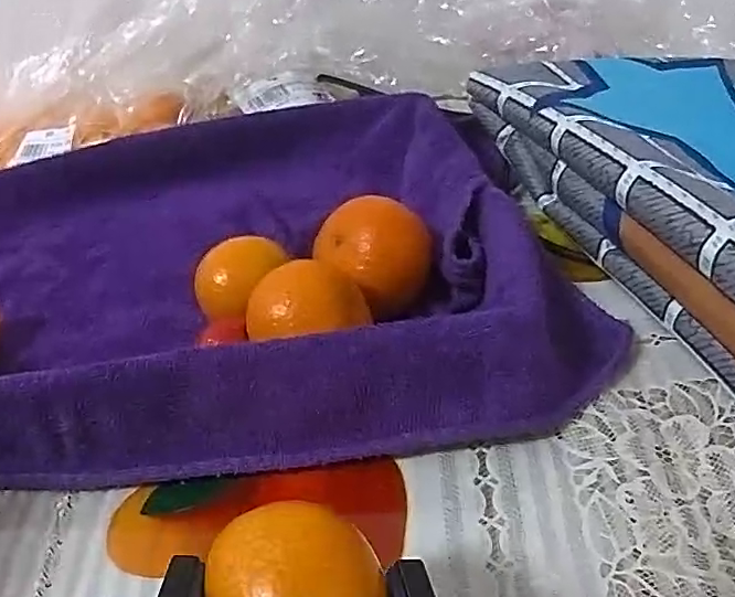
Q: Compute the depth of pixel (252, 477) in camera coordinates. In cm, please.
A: 18.6 centimetres
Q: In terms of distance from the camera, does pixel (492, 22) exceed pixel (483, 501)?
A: yes
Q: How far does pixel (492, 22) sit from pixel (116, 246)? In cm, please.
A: 27.1 centimetres
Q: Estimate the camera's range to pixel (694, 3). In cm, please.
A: 42.0 centimetres
